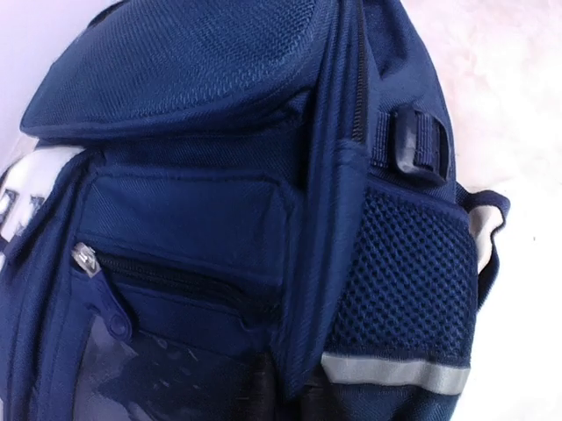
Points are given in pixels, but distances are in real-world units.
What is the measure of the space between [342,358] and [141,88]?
13.2cm

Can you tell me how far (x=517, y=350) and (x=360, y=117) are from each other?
15.9 cm

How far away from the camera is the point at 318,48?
0.341ft

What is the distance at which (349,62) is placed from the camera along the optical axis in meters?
0.101

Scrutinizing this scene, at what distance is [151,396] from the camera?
0.411 ft

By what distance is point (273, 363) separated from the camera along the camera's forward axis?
8.4 cm

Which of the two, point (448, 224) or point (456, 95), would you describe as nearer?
point (448, 224)

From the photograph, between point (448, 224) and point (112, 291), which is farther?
point (112, 291)

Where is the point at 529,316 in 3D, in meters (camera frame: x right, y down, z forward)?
(0.143, 0.061, 0.132)

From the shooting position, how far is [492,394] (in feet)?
0.413

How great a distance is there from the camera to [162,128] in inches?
4.76

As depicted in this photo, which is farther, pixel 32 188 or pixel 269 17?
pixel 32 188

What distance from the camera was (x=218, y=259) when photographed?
0.129m

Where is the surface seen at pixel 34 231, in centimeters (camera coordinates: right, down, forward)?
(-14.7, 1.2, 14.4)

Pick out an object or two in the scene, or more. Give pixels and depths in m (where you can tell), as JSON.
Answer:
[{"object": "mesh side pocket", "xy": [408, 264]}, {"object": "strap buckle", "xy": [414, 145], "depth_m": 0.110}]

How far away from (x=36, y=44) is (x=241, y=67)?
0.479m

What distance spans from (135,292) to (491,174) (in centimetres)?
21.4

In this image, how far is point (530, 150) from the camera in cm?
15.7
